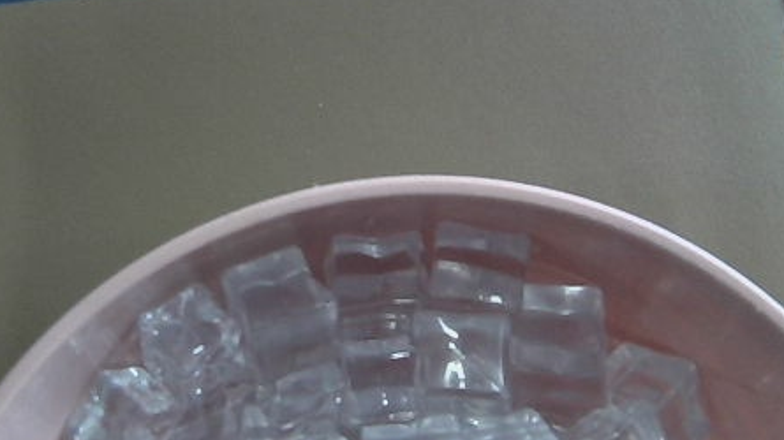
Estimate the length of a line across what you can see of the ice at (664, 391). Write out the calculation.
True span ≈ 3.1 cm
Edge pixels: (611, 353), (709, 424)
Span in pixels = √((709 − 611)² + (424 − 353)²) = 121 px
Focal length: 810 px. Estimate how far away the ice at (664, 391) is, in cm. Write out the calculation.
Distance = focal length × true span / span in pixels = 810 × 3.1 / 121 = 20.8 cm
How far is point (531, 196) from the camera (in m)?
0.150
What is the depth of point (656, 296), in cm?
18.6
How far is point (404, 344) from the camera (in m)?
0.197
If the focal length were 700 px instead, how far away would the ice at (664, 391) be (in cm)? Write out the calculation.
Distance = focal length × true span / span in pixels = 700 × 3.1 / 121 = 17.9 cm
